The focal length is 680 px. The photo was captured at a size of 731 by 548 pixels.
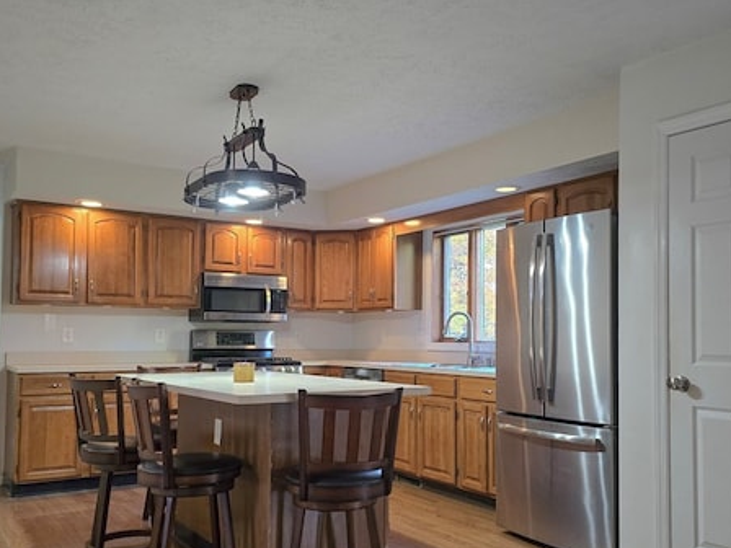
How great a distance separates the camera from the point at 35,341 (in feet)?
17.9

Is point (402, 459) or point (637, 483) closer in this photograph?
point (637, 483)

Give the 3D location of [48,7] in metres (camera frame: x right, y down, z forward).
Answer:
(-1.27, -1.07, 2.87)

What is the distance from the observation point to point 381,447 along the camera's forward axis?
269 cm

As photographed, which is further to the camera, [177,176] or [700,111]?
[177,176]

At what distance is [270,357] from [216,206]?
292 centimetres

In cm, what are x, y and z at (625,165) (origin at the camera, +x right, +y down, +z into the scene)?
(127, -53, 329)

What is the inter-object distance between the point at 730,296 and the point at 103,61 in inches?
121

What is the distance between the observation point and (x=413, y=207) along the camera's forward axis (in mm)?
5388

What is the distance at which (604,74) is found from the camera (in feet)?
11.2

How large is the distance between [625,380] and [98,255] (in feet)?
13.4

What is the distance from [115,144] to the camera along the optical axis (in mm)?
4886

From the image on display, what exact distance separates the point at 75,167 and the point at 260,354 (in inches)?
85.3

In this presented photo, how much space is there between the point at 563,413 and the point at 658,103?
1607 millimetres

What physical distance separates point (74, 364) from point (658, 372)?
4.28 m

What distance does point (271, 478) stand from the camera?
113 inches

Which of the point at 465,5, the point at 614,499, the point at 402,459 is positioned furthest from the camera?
the point at 402,459

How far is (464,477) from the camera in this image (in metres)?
4.51

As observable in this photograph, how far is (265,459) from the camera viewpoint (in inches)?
115

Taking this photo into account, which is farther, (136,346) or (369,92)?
(136,346)

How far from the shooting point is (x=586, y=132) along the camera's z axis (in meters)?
3.74

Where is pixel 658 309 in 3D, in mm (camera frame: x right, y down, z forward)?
(1352, 162, 3069)

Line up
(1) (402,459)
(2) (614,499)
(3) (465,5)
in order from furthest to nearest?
(1) (402,459), (2) (614,499), (3) (465,5)
